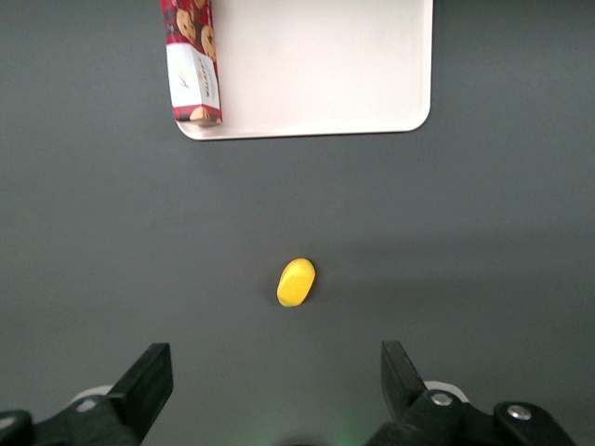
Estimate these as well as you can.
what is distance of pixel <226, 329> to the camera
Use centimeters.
About 61.5 cm from the camera.
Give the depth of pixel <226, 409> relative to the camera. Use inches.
Somewhere near 25.6 in.
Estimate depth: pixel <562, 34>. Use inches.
The camera is 19.8 in from pixel <562, 34>.
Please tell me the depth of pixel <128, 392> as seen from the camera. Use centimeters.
I'd say 11.3 cm.
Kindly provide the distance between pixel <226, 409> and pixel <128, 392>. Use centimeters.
~60.9 cm
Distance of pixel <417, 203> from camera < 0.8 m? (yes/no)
Yes.
